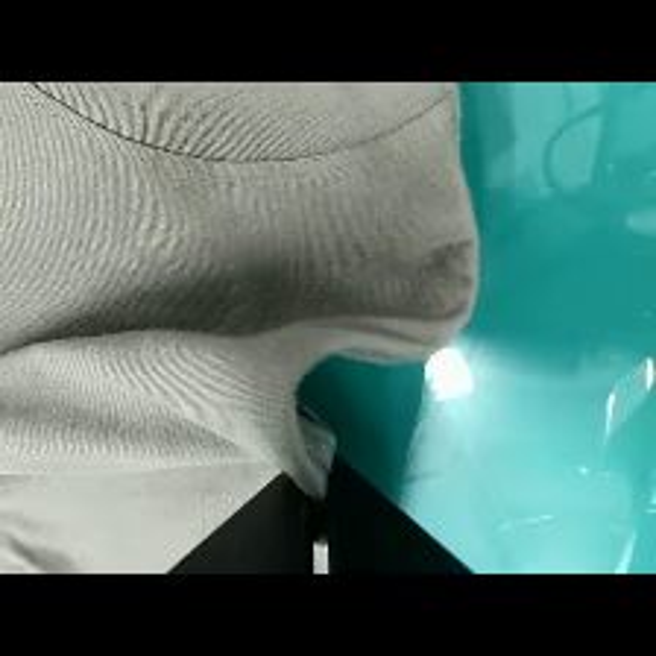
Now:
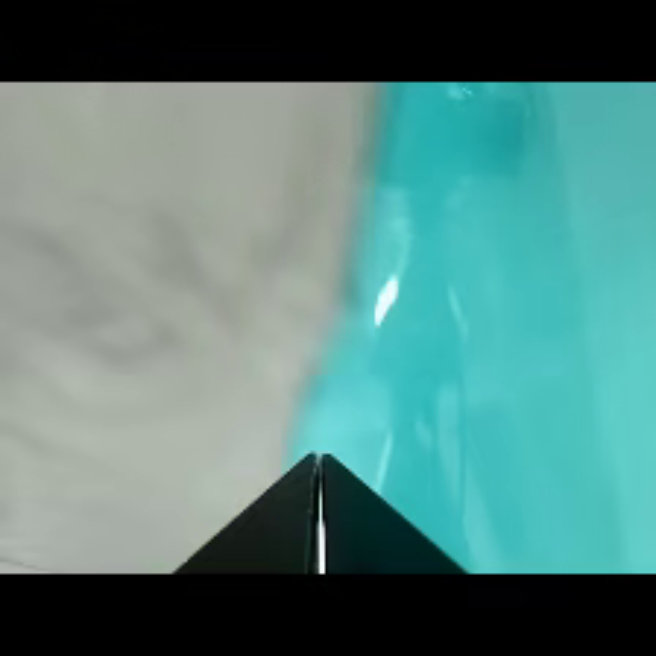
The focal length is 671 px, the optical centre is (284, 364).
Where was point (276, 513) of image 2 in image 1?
on the gripper
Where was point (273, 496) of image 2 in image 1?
on the gripper
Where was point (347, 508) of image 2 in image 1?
on the gripper
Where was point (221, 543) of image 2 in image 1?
on the gripper
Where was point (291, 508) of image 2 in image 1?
on the gripper
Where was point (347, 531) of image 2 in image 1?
on the gripper
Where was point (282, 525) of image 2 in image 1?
on the gripper
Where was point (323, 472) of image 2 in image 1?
on the gripper
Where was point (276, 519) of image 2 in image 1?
on the gripper
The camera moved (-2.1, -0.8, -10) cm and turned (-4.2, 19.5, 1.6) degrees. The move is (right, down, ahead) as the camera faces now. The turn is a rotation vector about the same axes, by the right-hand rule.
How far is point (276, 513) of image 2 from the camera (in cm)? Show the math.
In image 1: it moves with the camera, so can't triangulate
Estimated depth ≈ 12.9 cm
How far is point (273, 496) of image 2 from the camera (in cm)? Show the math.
In image 1: it moves with the camera, so can't triangulate
Estimated depth ≈ 13.8 cm
